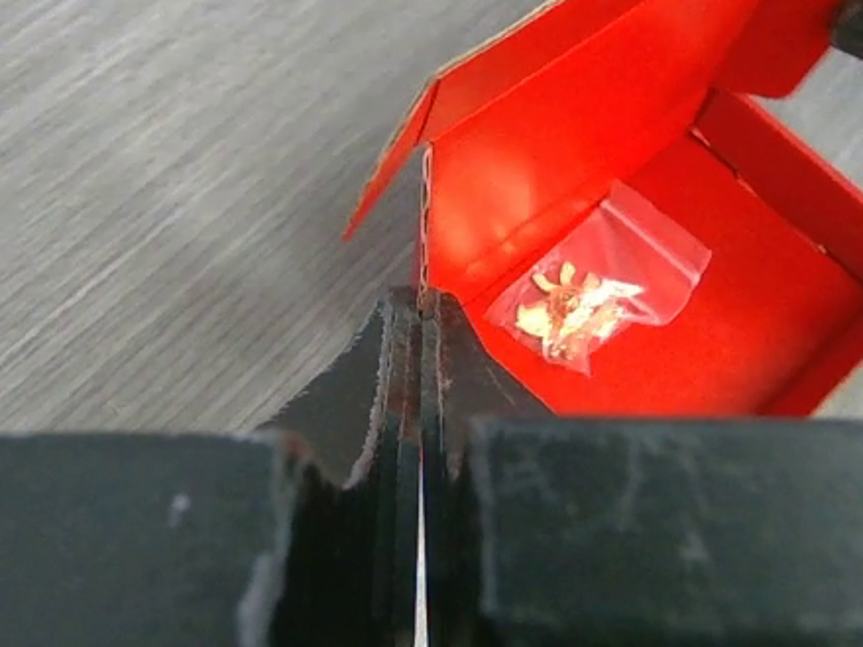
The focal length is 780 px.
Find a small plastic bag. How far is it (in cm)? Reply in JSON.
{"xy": [628, 268], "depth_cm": 23.1}
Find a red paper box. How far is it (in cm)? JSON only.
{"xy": [628, 81], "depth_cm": 17.6}
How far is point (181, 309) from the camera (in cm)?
21.0
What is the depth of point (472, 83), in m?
0.122
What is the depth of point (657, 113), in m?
0.211
